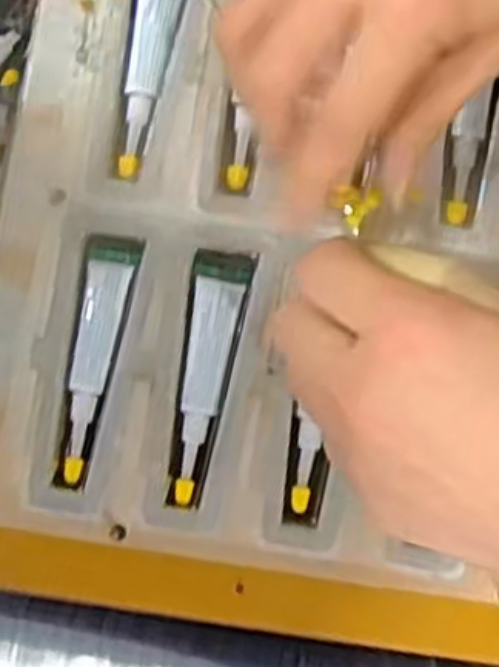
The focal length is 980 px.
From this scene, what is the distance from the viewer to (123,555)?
1.175 ft

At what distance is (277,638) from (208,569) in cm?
3.4

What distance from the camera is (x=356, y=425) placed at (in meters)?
0.275

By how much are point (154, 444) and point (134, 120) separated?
121 millimetres

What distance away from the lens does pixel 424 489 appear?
26.5 centimetres

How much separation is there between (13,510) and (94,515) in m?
0.029

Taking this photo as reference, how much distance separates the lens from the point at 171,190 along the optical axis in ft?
1.204

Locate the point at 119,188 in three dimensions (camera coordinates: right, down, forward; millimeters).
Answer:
(-49, -55, 369)

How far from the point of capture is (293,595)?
0.350 meters

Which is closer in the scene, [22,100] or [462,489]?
[462,489]

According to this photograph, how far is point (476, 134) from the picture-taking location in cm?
35.6

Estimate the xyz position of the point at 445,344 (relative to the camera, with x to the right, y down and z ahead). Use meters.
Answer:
(0.052, 0.003, 0.259)

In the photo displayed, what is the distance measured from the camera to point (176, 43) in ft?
1.220

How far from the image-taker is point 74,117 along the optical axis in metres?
0.369

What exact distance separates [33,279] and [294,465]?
0.386ft

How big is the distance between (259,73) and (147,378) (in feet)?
0.431

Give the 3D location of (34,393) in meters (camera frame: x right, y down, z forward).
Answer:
(-0.077, 0.021, 0.365)

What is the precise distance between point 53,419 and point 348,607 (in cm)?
12.3

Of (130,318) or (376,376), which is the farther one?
(130,318)

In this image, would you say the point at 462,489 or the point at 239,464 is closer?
the point at 462,489

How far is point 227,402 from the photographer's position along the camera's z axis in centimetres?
36.1
